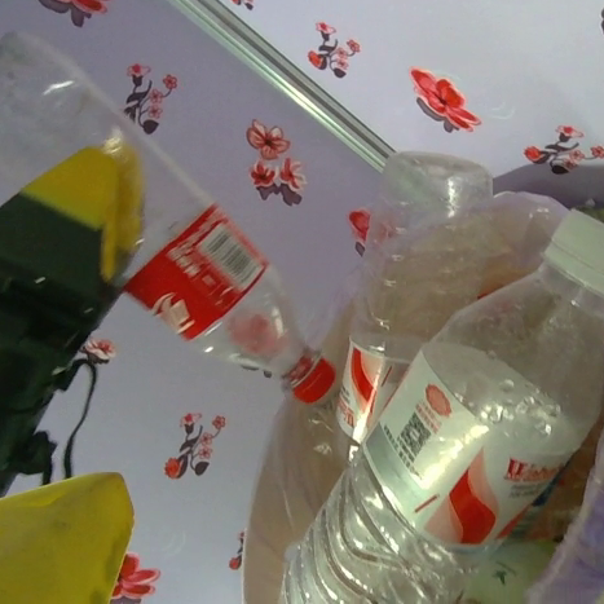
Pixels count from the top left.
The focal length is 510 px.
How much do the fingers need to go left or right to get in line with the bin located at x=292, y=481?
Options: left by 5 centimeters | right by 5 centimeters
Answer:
left by 5 centimeters
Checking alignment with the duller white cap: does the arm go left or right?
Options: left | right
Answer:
right
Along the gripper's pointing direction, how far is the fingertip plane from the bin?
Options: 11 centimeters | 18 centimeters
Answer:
18 centimeters
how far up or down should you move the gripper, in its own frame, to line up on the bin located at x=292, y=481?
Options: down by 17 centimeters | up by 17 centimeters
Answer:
down by 17 centimeters
